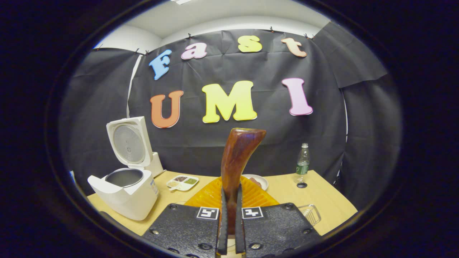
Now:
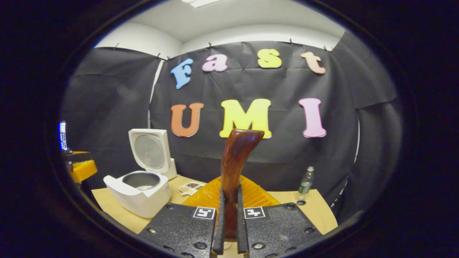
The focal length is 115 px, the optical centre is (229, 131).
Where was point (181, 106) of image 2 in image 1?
[160, 96]
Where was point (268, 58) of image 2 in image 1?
[248, 43]
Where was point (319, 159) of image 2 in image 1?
[309, 137]
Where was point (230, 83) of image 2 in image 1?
[210, 68]
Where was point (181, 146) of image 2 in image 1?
[163, 137]
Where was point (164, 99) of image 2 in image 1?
[143, 92]
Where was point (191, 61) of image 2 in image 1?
[170, 51]
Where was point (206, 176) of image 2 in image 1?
[192, 167]
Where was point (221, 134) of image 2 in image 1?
[204, 120]
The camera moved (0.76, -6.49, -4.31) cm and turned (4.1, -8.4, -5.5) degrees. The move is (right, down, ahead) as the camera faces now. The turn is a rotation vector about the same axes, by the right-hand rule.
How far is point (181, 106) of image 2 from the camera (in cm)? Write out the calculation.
Same point in image 1: (160, 96)
Lens distortion: too large to triangulate
Estimated depth ≈ 87.7 cm
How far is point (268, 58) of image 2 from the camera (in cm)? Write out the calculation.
Same point in image 1: (248, 43)
Lens distortion: too large to triangulate
Estimated depth ≈ 75.4 cm
